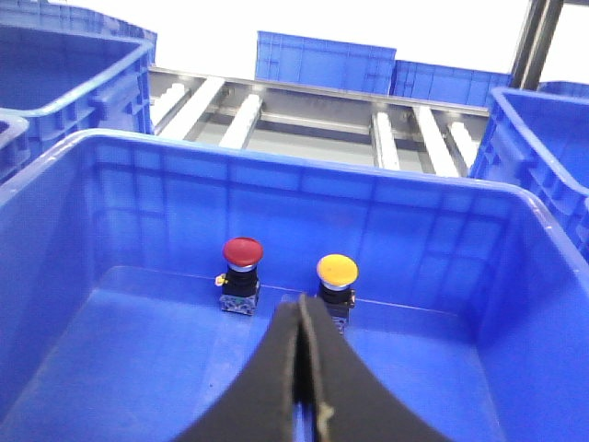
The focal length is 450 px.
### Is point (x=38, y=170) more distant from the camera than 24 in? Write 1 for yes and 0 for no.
0

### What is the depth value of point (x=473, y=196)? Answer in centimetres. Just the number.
40.0

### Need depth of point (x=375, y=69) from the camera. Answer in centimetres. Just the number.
113.9

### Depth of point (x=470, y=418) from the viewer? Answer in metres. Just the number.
0.378

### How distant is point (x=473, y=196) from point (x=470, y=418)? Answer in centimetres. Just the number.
18.7

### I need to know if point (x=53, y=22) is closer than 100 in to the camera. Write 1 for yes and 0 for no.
1

